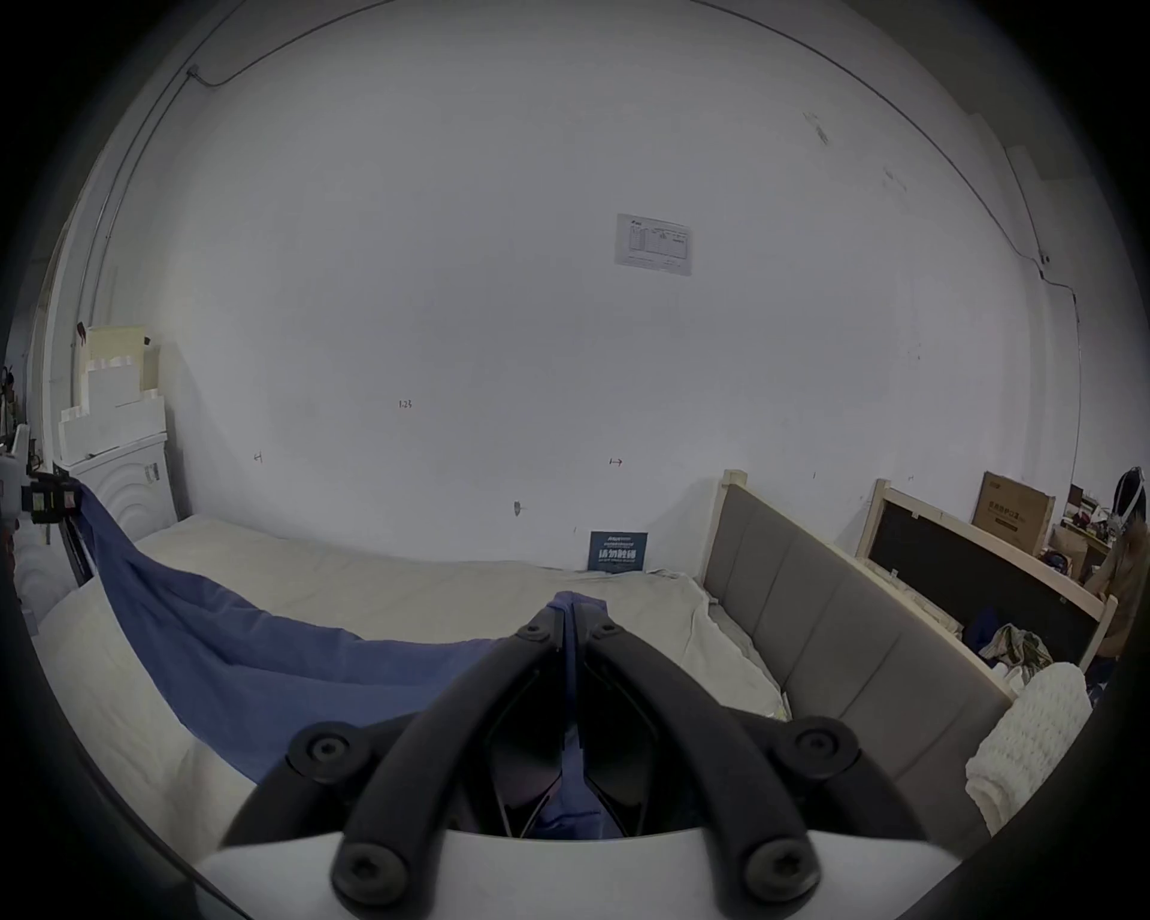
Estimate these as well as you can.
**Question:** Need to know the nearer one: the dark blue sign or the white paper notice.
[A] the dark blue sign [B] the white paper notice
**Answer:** B

